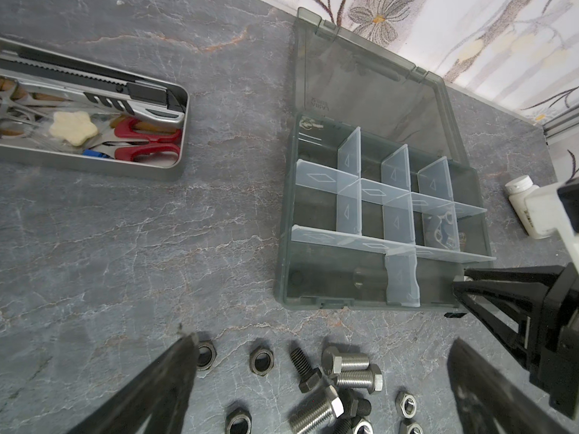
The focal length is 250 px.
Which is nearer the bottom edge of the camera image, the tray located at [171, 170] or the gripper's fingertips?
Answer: the gripper's fingertips
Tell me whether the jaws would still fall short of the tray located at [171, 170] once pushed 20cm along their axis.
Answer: nope
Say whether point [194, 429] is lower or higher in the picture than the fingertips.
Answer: lower
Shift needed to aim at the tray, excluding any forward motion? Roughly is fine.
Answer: 14cm to the left / 1cm up
